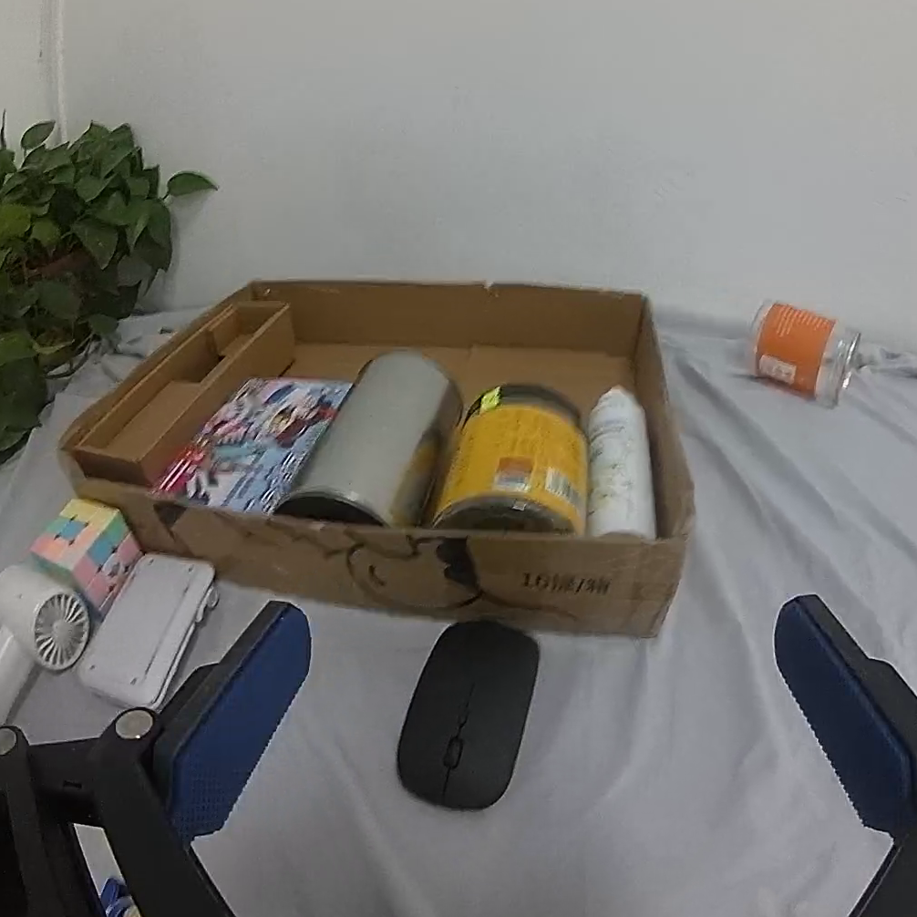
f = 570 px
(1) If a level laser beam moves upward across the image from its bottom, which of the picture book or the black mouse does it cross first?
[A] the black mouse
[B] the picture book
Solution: A
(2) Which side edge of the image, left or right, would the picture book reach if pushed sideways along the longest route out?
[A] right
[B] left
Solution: A
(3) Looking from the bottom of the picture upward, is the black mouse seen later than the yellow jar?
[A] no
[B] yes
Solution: A
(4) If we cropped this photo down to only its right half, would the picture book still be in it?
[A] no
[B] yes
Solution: A
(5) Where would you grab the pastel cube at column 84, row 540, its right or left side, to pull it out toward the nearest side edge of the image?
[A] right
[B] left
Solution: B
